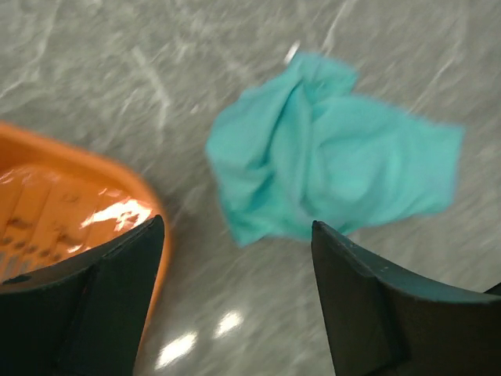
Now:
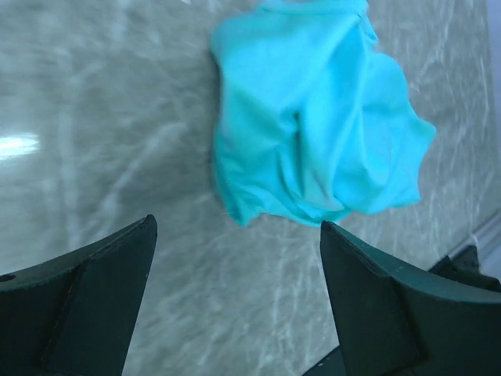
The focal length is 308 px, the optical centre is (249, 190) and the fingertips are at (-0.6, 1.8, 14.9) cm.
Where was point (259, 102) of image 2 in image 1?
[230, 162]
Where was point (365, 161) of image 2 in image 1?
[324, 184]
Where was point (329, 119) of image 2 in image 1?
[288, 160]
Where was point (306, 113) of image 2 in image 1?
[274, 160]
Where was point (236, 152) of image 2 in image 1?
[231, 197]
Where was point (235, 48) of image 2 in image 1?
[213, 134]
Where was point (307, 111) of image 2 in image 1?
[274, 158]
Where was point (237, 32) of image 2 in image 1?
[219, 121]
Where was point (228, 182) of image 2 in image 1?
[232, 217]
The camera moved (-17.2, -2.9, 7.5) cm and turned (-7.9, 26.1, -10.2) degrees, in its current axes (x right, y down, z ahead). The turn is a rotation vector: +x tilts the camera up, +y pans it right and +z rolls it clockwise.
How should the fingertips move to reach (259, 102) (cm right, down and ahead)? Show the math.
Same point in image 1: (230, 162)
Lens distortion: small
Corrected for the turn = (230, 162) rotated by (7.9, -26.1, 10.2) degrees = (83, 93)
Disparity in x = 83 - 259 = -176 px
Pixels from centre = 83 - 249 = -166 px
Depth = (focal length * move right - pixels from centre * move ahead) / disparity = (308 * (-17.2) - (-166) * 7.5) / (-176) = (-5297.6 - (-1245)) / (-176) = -4052.6 / (-176) = 23.0 cm
Right of the camera = (x - centre x) * depth / focal length = (259 - 249) * 23.0 / 308 = 0.7 cm
Down from the camera = (y - centre y) * depth / focal length = (102 - 190) * 23.0 / 308 = -6.6 cm
Offset = (right, down, depth) - fingertips = (0.7, -6.6, 23.0) - (-0.6, 1.8, 14.9) = (1.3, -8.4, 8.1) cm
Between the fingers? no
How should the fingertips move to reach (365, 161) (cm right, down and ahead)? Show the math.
Same point in image 1: (324, 184)
Lens distortion: small
Corrected for the turn = (324, 184) rotated by (7.9, -26.1, 10.2) degrees = (186, 142)
Disparity in x = 186 - 365 = -179 px
Pixels from centre = 186 - 249 = -63 px
Depth = (focal length * move right - pixels from centre * move ahead) / disparity = (308 * (-17.2) - (-63) * 7.5) / (-179) = (-5297.6 - (-472.5)) / (-179) = -4825.1 / (-179) = 27.0 cm
Right of the camera = (x - centre x) * depth / focal length = (365 - 249) * 27.0 / 308 = 10.2 cm
Down from the camera = (y - centre y) * depth / focal length = (161 - 190) * 27.0 / 308 = -2.5 cm
Offset = (right, down, depth) - fingertips = (10.2, -2.5, 27.0) - (-0.6, 1.8, 14.9) = (10.8, -4.3, 12.1) cm
Between the fingers? no
